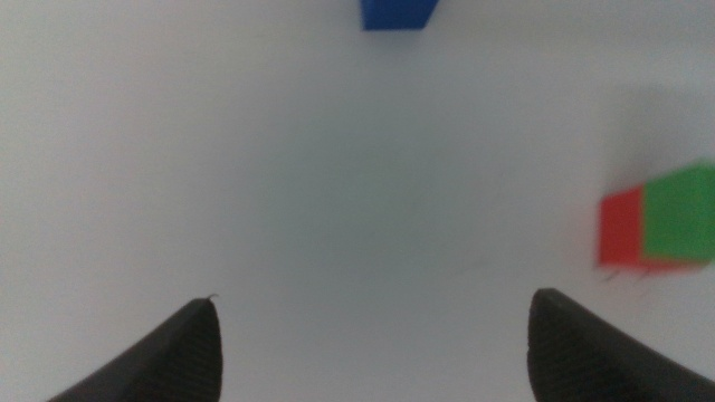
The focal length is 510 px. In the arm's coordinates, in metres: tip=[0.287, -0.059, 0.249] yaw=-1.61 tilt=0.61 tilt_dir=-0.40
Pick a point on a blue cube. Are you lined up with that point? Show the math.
Blue cube: at (406, 18)
Going straight down, the gripper lands at: (286, 316)
Offset right in the picture ≈ 0.086 m
Offset up in the picture ≈ 0.212 m
Picture right, in the arm's axes = (cos(yaw), sin(yaw)) = (cos(-1.61), sin(-1.61)) = (-0.039, -0.999)
Picture up, in the arm's axes = (-sin(yaw), cos(yaw)) = (0.999, -0.039)
Move = offset right × picture right + offset up × picture up = 0.086 × (-0.039, -0.999) + 0.212 × (0.999, -0.039) = (0.208, -0.094) m
Target = tip + move = (0.287, -0.059) + (0.208, -0.094) = (0.495, -0.153) m
Length of the move = √(0.208² + (-0.094)²) = 0.228 m
Lined up (within 0.02 m)? 0.228 ≥ 0.02, so no
